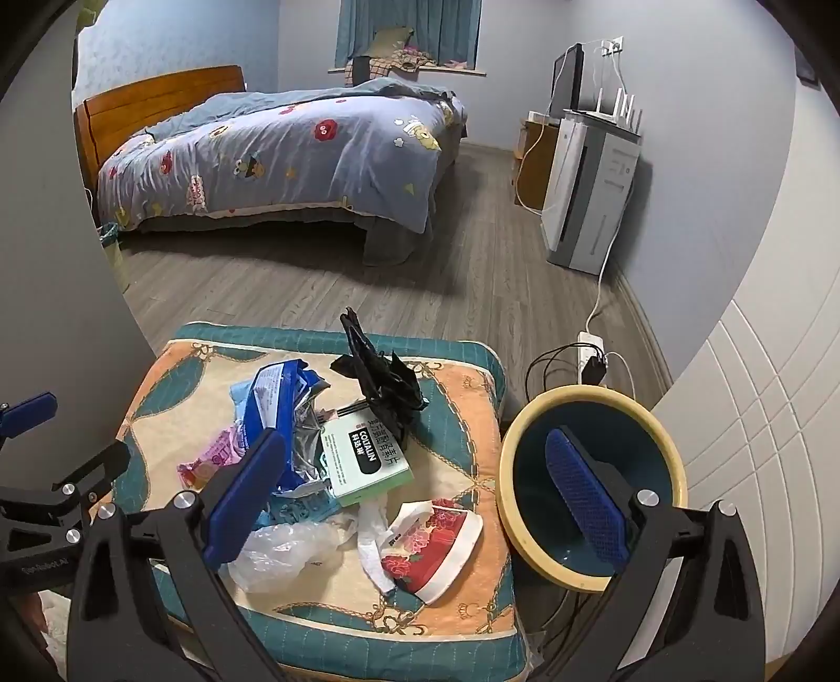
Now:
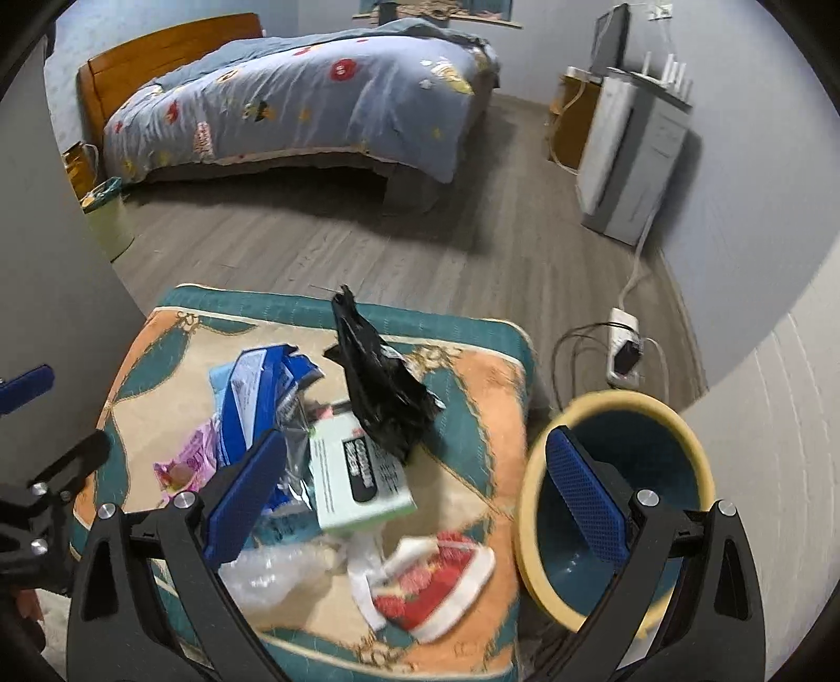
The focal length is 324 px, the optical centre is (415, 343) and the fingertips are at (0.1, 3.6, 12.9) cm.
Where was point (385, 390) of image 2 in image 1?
[384, 374]
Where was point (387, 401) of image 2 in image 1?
[389, 383]
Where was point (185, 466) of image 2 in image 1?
[210, 463]
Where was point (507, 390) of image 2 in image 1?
[481, 392]
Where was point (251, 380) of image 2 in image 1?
[273, 386]
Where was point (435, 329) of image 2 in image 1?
[418, 349]
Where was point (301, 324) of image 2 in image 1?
[305, 351]
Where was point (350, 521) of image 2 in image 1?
[359, 488]
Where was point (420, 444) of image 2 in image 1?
[411, 435]
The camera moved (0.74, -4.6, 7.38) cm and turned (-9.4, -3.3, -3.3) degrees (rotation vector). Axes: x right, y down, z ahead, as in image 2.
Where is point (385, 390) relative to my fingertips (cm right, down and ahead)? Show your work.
Match in image 1: (384, 374)
Lens distortion: small
Without the rotation = (384, 374) rotated by (9.4, 3.3, 3.3) degrees = (403, 319)
Disparity in y = 319 - 390 = -71 px
Pixels from centre = 319 - 343 = -24 px
Depth = (focal length * move down - pixels from centre * move ahead) / disparity = (324 * (-4.6) - (-24) * 7.38) / (-71) = (-1490.4 - (-177.12)) / (-71) = -1313.28 / (-71) = 18.5 cm
Right of the camera = (x - centre x) * depth / focal length = (385 - 415) * 18.5 / 324 = -1.7 cm
Down from the camera = (y - centre y) * depth / focal length = (390 - 343) * 18.5 / 324 = 2.7 cm
Offset = (right, down, depth) - fingertips = (-1.7, 2.7, 18.5) - (0.1, 3.6, 12.9) = (-1.8, -0.9, 5.6) cm
Between the fingers? no
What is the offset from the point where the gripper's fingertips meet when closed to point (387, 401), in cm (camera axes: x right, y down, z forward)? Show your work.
Match in image 1: (389, 383)
Lens distortion: small
Without the rotation = (389, 383) rotated by (9.4, 3.3, 3.3) degrees = (407, 329)
Disparity in y = 329 - 401 = -72 px
Pixels from centre = 329 - 343 = -14 px
Depth = (focal length * move down - pixels from centre * move ahead) / disparity = (324 * (-4.6) - (-14) * 7.38) / (-72) = (-1490.4 - (-103.32)) / (-72) = -1387.08 / (-72) = 19.3 cm
Right of the camera = (x - centre x) * depth / focal length = (387 - 415) * 19.3 / 324 = -1.7 cm
Down from the camera = (y - centre y) * depth / focal length = (401 - 343) * 19.3 / 324 = 3.5 cm
Offset = (right, down, depth) - fingertips = (-1.7, 3.5, 19.3) - (0.1, 3.6, 12.9) = (-1.8, -0.1, 6.4) cm
Between the fingers? no
